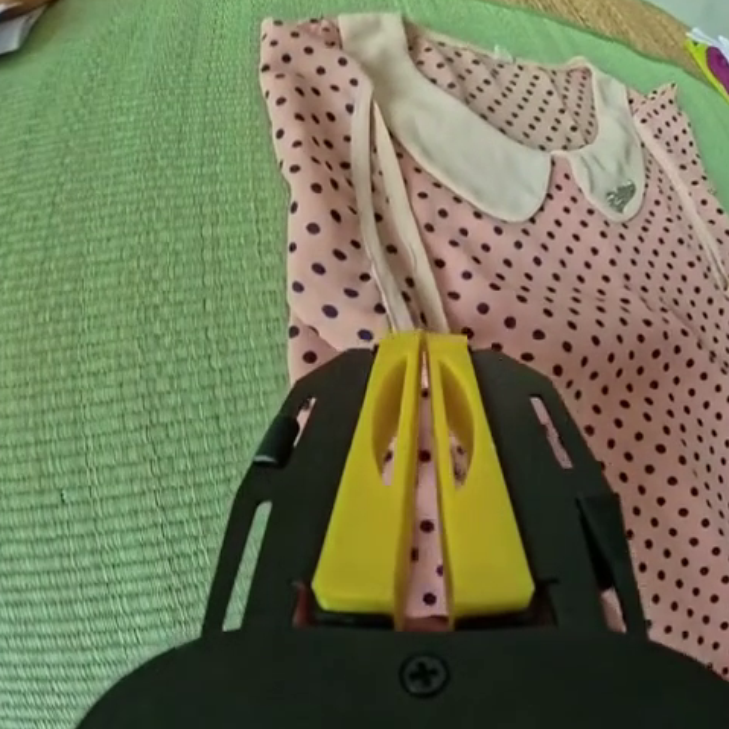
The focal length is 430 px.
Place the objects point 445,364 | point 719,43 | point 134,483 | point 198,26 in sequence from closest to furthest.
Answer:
point 445,364
point 134,483
point 198,26
point 719,43

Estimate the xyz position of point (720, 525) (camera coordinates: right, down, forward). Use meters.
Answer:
(0.247, 0.118, 0.224)

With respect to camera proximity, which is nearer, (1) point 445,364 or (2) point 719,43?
(1) point 445,364

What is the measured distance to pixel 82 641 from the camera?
15.4 centimetres

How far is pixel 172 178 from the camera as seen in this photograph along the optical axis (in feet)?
0.72

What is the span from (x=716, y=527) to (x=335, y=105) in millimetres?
383

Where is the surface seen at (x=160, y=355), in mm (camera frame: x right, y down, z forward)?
(-99, -4, 198)

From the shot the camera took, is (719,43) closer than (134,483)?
No

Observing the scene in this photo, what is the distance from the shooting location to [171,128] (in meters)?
0.23

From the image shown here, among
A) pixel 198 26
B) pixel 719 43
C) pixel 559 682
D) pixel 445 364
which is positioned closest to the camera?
pixel 559 682

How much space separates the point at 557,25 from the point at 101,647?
0.65 meters

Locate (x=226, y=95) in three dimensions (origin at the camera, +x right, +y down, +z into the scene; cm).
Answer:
(-9.5, -17.2, 24.2)

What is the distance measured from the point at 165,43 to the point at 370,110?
0.17m

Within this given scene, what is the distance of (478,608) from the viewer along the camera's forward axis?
0.06 metres

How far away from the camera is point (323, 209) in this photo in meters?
0.22

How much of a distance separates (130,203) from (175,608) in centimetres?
20.5

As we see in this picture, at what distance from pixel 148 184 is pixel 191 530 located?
0.599 ft

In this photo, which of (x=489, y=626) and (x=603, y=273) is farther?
(x=603, y=273)

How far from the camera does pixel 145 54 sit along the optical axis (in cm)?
23.8

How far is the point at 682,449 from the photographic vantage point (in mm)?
236

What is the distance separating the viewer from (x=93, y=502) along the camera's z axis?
0.17 meters

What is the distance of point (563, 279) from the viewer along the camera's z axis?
0.844 ft

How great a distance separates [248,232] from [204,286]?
0.04m
